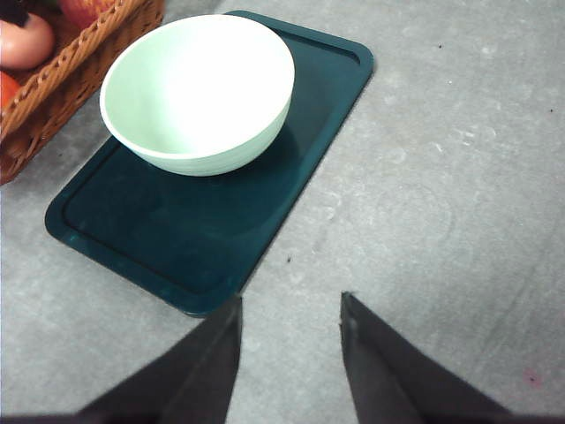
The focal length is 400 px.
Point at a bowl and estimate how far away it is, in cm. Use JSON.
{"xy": [195, 97], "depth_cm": 32.8}
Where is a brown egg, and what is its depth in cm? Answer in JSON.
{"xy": [26, 46], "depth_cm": 35.6}
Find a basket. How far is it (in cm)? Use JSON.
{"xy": [56, 88], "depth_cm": 31.5}
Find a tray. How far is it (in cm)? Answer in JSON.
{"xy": [189, 238], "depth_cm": 28.3}
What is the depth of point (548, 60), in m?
0.338
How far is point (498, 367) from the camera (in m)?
0.232
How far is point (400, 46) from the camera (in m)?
0.360
